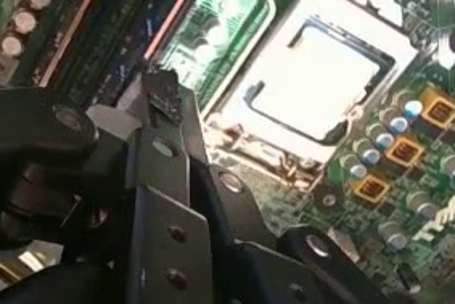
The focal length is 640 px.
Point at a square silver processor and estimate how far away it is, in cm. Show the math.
Position in the image: (333, 57)
Edge pixels: (263, 142), (370, 10)
Size in pixels = √((370 − 263)² + (142 − 10)²) = 170 px
Real size ≈ 5.6 cm
Depth = focal length × real size / size in pixels = 640 × 5.6 / 170 = 21.1 cm
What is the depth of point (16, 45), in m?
0.194
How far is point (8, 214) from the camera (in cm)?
10.7
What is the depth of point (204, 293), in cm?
8.3
